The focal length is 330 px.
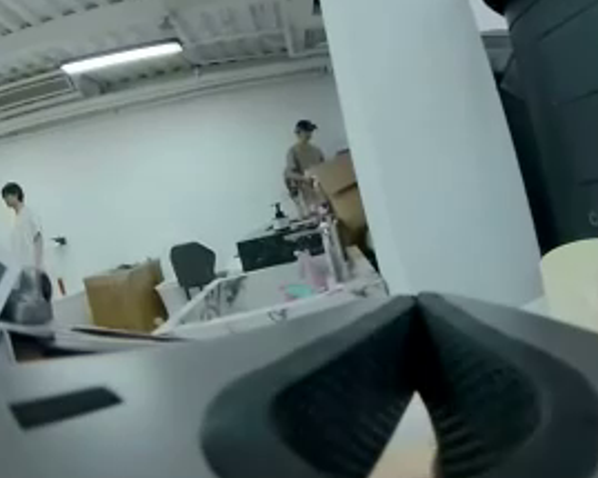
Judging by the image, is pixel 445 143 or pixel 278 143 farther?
pixel 278 143

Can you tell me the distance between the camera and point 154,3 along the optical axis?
2.49 m

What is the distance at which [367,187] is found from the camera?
1.865 ft

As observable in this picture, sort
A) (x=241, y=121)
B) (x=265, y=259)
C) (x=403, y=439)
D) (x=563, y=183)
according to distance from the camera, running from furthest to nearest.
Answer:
(x=241, y=121), (x=265, y=259), (x=563, y=183), (x=403, y=439)

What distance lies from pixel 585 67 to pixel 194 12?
3134mm

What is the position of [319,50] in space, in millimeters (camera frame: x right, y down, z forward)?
(126, -2178, 3582)

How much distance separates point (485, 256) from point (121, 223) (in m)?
4.33

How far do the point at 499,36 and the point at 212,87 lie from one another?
3790 millimetres

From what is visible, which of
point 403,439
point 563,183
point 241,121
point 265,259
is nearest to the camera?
point 403,439

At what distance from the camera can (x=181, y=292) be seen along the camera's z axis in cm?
379.0

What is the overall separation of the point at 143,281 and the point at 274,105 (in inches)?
95.86

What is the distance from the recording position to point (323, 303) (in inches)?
26.11

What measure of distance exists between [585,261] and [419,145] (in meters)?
0.29

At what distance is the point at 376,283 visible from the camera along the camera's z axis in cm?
65.7

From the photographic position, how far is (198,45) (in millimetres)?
3295

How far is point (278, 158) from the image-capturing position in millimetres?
3996

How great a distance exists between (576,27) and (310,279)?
2.947 ft

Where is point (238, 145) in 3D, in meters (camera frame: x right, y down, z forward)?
(-0.733, -1.051, 3.988)

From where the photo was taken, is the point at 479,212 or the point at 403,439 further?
the point at 479,212

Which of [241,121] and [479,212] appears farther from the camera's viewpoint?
[241,121]

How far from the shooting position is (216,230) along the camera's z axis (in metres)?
4.08

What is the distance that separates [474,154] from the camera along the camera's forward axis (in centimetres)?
46.2

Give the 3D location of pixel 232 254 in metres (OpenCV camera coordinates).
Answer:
(-0.754, 0.184, 4.111)
